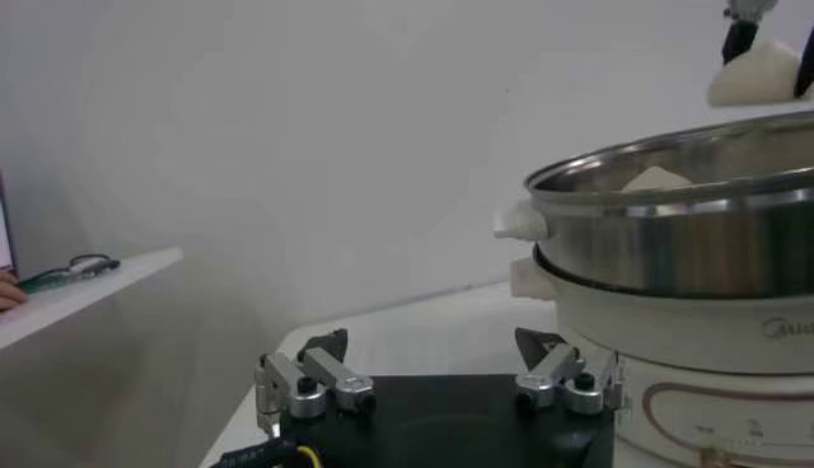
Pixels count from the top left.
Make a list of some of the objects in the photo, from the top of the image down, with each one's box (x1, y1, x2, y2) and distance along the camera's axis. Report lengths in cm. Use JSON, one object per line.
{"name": "stainless steel steamer pot", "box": [525, 112, 814, 299], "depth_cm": 23.8}
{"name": "white electric cooker", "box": [496, 113, 814, 468], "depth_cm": 25.7}

